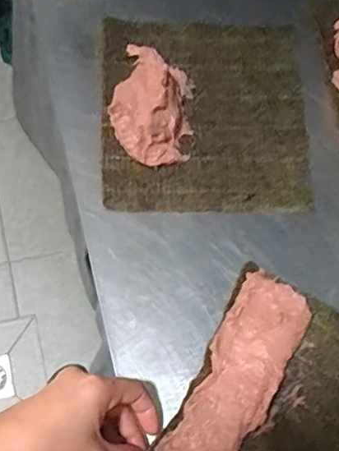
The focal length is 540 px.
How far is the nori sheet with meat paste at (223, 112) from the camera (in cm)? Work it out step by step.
Edges: (101, 115), (304, 115)
True size ~ 18.3 cm
Size in the image = 304 - 101 = 203 px
Depth = focal length * true size / size in the image = 540 * 18.3 / 203 = 48.7 cm
